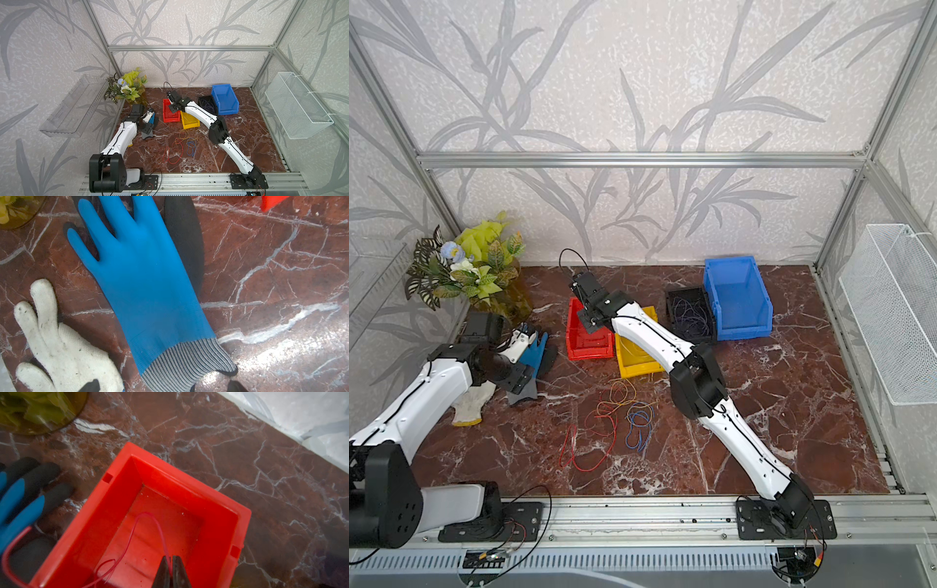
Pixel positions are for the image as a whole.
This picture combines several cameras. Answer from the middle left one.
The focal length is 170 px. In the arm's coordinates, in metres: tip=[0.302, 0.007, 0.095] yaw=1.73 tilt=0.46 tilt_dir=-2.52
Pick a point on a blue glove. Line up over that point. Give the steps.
Blue glove: pixel (143, 269)
Spot straight below the gripper: (173, 355)
Gap right in the picture ≈ -0.029 m
Gap up in the picture ≈ 0.067 m
Picture right, in the arm's axes = (cos(yaw), sin(yaw)) = (cos(1.73), sin(1.73)) = (-0.159, 0.987)
Picture up, in the arm's axes = (-sin(yaw), cos(yaw)) = (-0.987, -0.159)
Move = gap right × picture right + gap up × picture up = -0.029 × (-0.159, 0.987) + 0.067 × (-0.987, -0.159) = (-0.062, -0.039) m
New position = tip + move = (0.302, 0.007) + (-0.062, -0.039) = (0.240, -0.032) m
Distance to move = √((-0.062)² + (-0.039)²) = 0.073 m
Lined up to begin with (within 0.02 m)? 0.073 ≥ 0.02, so no
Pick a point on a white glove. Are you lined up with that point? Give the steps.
White glove: pixel (67, 353)
Spot straight below the gripper: (173, 355)
Gap right in the picture ≈ -0.124 m
Gap up in the picture ≈ -0.019 m
Picture right, in the arm's axes = (cos(yaw), sin(yaw)) = (cos(1.73), sin(1.73)) = (-0.159, 0.987)
Picture up, in the arm's axes = (-sin(yaw), cos(yaw)) = (-0.987, -0.159)
Move = gap right × picture right + gap up × picture up = -0.124 × (-0.159, 0.987) + (-0.019) × (-0.987, -0.159) = (0.038, -0.119) m
New position = tip + move = (0.302, 0.007) + (0.038, -0.119) = (0.340, -0.112) m
Distance to move = √(0.038² + (-0.119)²) = 0.125 m
Lined up (within 0.02 m)? 0.125 ≥ 0.02, so no
